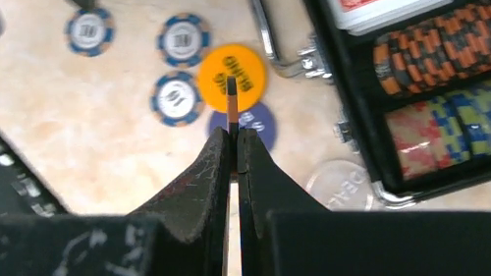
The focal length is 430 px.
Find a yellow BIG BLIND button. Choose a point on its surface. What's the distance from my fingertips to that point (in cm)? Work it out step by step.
Where the fingertips would meet: pixel (238, 135), depth ≈ 14.9 cm
Yellow BIG BLIND button: pixel (233, 59), depth ≈ 29.8 cm
Ahead = object depth − fingertip depth = 29.8 − 14.9 = 14.9 cm
Right of the fingertips ≈ -0.8 cm
Down from the fingertips ≈ -3.2 cm
Total distance = √(ahead² + right² + down²) = √(14.9² + (-0.8)² + (-3.2)²) = 15.3 cm
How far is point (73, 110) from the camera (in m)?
0.33
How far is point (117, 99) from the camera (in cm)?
31.9
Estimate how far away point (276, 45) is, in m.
0.29
